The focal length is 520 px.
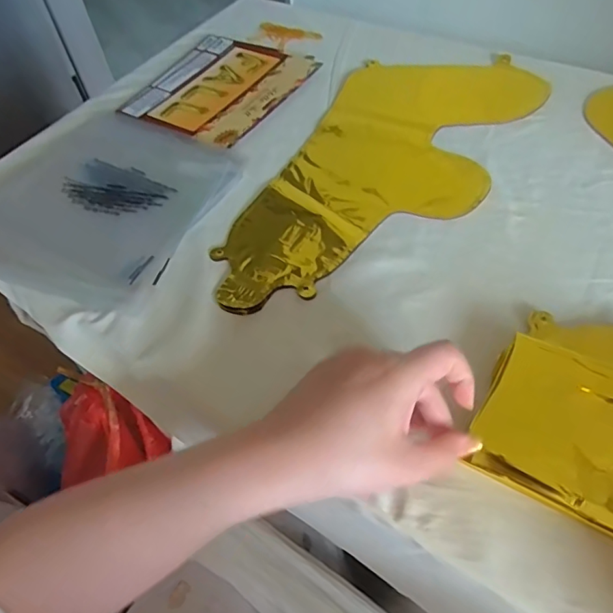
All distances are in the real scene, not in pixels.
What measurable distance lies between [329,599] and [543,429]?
291mm

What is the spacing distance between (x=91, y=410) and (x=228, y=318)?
0.263 metres

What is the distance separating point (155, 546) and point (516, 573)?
0.696 ft

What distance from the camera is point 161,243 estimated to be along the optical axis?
0.456 metres

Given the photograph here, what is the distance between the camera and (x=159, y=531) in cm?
30.6

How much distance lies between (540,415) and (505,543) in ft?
0.269

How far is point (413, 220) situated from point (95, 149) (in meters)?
0.350

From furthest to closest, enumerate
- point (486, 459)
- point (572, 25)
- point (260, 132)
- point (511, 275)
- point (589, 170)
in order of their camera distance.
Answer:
point (572, 25)
point (260, 132)
point (589, 170)
point (511, 275)
point (486, 459)

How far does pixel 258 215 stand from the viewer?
1.625 ft

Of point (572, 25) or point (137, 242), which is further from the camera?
point (572, 25)

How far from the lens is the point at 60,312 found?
1.457ft

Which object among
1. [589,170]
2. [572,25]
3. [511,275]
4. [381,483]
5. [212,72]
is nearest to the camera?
[381,483]

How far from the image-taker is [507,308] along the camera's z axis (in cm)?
40.1

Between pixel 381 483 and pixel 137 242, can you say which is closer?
pixel 381 483

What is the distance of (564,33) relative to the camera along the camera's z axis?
77.6cm

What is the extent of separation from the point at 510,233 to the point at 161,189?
0.329 metres

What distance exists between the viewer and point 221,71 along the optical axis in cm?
65.2

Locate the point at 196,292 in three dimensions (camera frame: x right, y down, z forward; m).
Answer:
(-0.091, -0.012, 0.431)

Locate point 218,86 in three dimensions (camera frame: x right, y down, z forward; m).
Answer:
(-0.108, -0.270, 0.634)

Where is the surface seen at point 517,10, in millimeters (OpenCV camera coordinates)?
(322, -453, 790)

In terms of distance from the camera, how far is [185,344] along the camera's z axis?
16.05 inches

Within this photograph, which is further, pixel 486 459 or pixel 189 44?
pixel 189 44

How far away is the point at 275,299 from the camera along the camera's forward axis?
42.6cm
